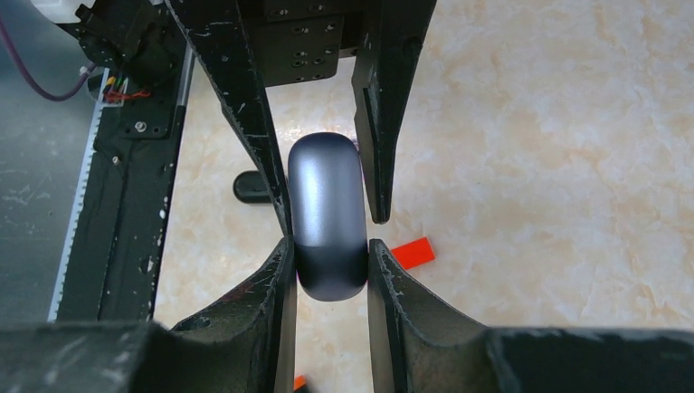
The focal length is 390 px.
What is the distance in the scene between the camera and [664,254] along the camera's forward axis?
39.7 cm

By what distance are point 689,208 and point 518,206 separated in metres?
0.173

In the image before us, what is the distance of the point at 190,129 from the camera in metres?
0.505

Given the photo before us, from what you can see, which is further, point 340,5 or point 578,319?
point 578,319

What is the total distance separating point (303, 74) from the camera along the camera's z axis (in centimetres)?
18.9

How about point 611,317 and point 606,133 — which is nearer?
point 611,317

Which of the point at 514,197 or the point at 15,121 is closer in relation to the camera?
the point at 514,197

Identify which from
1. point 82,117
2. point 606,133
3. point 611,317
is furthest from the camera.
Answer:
point 82,117

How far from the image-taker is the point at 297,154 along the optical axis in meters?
0.141

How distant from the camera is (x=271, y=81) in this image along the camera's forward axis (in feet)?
0.619

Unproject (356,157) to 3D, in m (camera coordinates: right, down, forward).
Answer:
(0.003, -0.014, 0.143)

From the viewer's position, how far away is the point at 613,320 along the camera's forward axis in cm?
38.9

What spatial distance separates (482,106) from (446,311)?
1.391ft

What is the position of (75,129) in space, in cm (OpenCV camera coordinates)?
(-36.9, -9.0, 52.5)

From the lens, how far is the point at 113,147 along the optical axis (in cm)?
50.7

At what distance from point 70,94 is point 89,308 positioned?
0.291 meters

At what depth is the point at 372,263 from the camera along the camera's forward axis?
0.390 ft

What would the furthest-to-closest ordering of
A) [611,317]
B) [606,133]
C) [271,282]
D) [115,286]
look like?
[115,286], [606,133], [611,317], [271,282]

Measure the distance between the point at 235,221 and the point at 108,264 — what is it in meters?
0.165

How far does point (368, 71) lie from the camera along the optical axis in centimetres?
14.8

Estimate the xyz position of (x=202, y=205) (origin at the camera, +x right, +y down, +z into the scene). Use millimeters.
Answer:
(-177, 10, 478)

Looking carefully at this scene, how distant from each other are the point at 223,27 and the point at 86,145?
0.502 metres

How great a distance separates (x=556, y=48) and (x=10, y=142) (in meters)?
0.729
